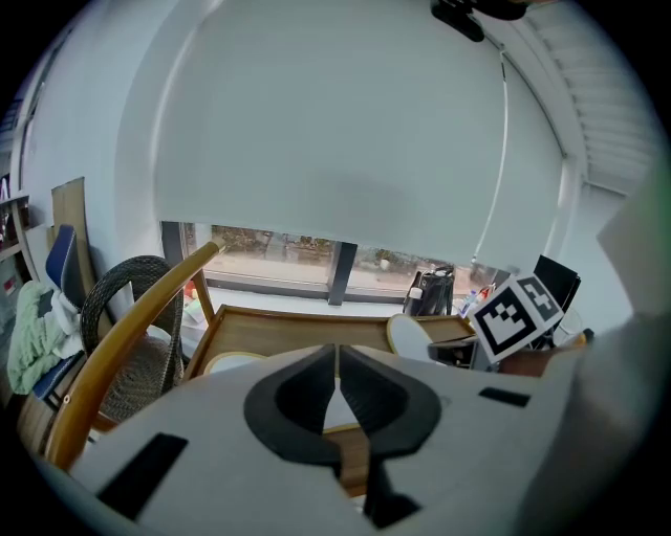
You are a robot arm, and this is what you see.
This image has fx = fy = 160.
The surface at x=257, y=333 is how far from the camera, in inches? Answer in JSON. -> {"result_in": 10.5}
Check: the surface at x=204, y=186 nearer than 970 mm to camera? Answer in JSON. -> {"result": true}
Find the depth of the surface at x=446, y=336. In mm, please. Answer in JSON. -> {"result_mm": 345}
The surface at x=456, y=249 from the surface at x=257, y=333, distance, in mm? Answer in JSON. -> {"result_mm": 1005}
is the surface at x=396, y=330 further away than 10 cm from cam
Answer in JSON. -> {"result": true}
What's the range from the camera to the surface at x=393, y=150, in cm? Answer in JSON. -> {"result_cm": 52.3}
